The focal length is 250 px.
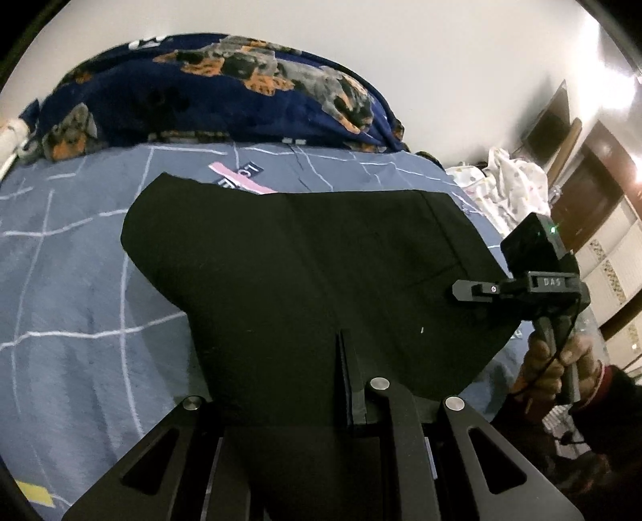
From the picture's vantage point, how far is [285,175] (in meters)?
0.321

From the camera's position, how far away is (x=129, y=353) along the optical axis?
0.126 m

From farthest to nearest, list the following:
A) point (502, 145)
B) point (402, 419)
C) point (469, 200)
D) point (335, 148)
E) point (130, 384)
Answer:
point (502, 145) → point (469, 200) → point (335, 148) → point (130, 384) → point (402, 419)

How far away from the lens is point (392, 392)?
0.247 feet

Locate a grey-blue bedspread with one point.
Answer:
(80,289)

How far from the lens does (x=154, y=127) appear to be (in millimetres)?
242

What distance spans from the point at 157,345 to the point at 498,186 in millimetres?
1313

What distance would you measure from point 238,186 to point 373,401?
271 millimetres

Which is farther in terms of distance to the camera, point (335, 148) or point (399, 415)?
point (335, 148)

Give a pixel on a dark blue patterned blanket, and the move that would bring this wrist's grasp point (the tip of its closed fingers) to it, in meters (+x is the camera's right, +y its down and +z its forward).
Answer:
(209, 96), offset (-0.157, -0.279, 0.125)

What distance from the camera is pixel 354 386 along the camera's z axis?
0.264 ft

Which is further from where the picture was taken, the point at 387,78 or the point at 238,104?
the point at 387,78

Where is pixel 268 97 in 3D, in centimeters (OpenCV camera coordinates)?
(-8.0, -26.0, 29.8)

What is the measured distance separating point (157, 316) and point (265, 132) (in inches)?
12.27

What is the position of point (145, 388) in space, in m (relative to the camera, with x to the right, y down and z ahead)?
(-0.116, 0.077, 0.118)

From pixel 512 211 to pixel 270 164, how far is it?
109.8 cm

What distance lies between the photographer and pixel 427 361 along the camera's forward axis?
0.145 metres

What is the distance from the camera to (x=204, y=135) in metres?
0.292

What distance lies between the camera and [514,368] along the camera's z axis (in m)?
0.268
